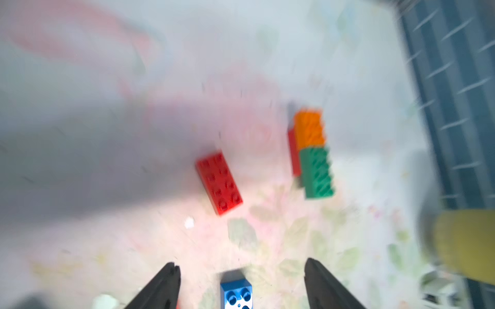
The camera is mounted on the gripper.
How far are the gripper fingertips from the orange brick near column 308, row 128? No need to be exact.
I'd put it at 166 mm.
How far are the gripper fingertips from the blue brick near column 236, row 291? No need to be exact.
I'd put it at 112 mm.
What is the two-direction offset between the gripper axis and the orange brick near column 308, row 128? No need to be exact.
The gripper should go 80 mm right and 31 mm up.
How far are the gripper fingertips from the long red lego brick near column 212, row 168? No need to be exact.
I'd put it at 107 mm.
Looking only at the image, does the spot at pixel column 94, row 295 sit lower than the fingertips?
Yes.
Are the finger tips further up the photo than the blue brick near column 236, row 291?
Yes.
